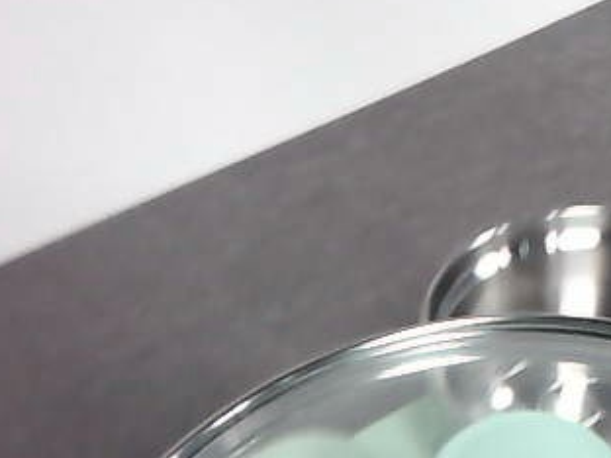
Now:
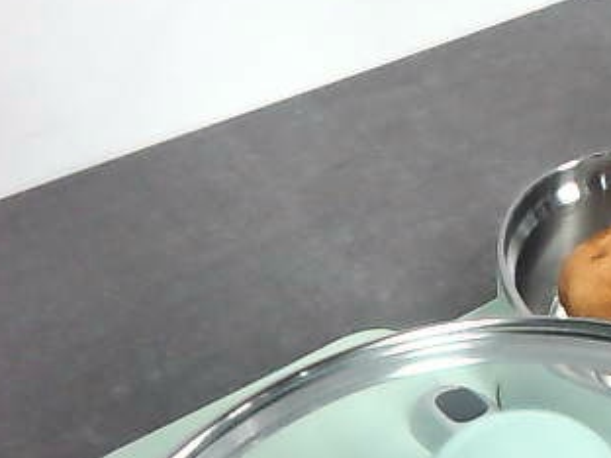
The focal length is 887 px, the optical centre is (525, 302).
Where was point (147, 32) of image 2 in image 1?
[54, 119]
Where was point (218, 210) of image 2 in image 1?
[139, 297]
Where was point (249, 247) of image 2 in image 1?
[173, 334]
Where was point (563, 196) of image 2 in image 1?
[486, 264]
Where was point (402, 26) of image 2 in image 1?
[324, 91]
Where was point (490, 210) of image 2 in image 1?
[424, 274]
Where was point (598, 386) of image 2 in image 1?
out of view
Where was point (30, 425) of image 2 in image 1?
out of view
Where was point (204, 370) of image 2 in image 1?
out of view
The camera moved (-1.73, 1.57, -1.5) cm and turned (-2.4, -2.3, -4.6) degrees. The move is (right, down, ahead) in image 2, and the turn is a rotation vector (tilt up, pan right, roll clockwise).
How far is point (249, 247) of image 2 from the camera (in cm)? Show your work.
Match in image 1: (173, 334)
Lens distortion: small
Corrected for the turn = (173, 334) rotated by (2.4, 2.3, 4.6) degrees = (214, 270)
Disparity in x = 214 - 249 = -35 px
Pixels from centre = 214 - 525 = -311 px
Depth = (focal length · move right - pixels from centre · move ahead) / disparity = (887 · (-1.73) - (-311) · (-1.5)) / (-35) = (-1534.51 - 466.5) / (-35) = -2001.01 / (-35) = 57.2 cm
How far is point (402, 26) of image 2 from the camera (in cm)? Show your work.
Match in image 1: (324, 91)
Lens distortion: small
Corrected for the turn = (324, 91) rotated by (2.4, 2.3, 4.6) degrees = (378, 39)
Disparity in x = 378 - 402 = -24 px
Pixels from centre = 378 - 525 = -147 px
Depth = (focal length · move right - pixels from centre · move ahead) / disparity = (887 · (-1.73) - (-147) · (-1.5)) / (-24) = (-1534.51 - 220.5) / (-24) = -1755.01 / (-24) = 73.1 cm
